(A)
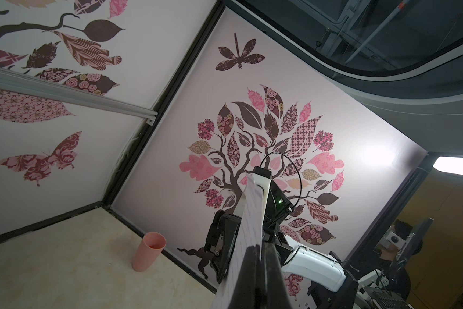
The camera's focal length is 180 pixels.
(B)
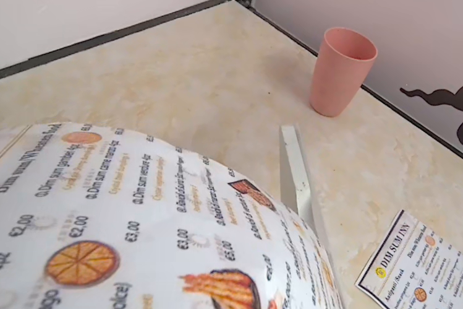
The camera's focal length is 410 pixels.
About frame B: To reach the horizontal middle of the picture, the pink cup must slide left.
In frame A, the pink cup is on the left.
